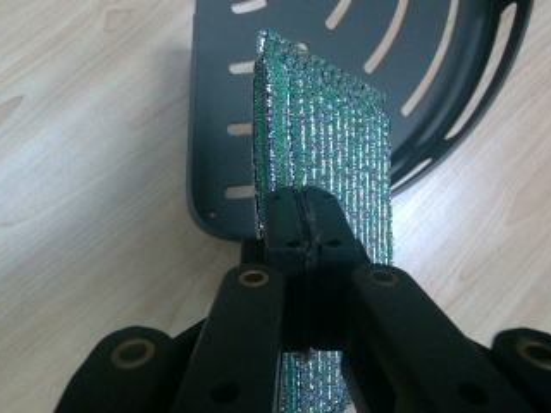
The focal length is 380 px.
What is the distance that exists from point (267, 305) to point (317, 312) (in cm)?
2.1

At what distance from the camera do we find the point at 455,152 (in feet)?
0.897

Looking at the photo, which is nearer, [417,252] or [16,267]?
[16,267]

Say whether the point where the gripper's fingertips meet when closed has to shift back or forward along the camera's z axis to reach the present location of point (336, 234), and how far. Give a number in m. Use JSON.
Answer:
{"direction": "back", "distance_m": 0.027}

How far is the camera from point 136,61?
0.228 meters

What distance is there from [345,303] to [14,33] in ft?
0.811

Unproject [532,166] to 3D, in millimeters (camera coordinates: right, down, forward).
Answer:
(194, -31, 287)

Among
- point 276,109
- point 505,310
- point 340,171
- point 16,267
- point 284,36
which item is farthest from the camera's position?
point 505,310

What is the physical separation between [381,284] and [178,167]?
0.593ft

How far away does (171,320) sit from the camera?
0.731ft

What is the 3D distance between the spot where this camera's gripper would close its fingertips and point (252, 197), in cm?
12.6

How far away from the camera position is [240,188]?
0.772 ft

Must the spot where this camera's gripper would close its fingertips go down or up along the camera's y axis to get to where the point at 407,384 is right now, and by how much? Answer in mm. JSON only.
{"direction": "down", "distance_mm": 18}

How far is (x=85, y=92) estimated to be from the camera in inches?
8.66

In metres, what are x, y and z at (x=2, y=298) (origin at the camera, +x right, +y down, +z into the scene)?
(-0.154, 0.052, 0.203)

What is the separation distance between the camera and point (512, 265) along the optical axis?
278mm

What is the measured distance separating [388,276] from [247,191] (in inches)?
6.58

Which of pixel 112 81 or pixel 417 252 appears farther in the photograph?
pixel 417 252

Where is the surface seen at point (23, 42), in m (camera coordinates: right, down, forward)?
(-0.149, -0.097, 0.214)

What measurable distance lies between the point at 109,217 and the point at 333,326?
0.579ft

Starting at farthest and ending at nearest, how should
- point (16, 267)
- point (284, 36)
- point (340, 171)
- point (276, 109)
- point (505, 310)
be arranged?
point (505, 310) > point (284, 36) > point (16, 267) > point (340, 171) > point (276, 109)

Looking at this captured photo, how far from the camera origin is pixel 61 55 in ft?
0.716

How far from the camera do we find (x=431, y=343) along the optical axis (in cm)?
5.7

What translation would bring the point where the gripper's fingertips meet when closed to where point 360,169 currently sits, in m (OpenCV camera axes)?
(0.032, -0.024, 0.052)

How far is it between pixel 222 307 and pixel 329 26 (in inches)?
9.52

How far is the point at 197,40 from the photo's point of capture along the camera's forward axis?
0.235m
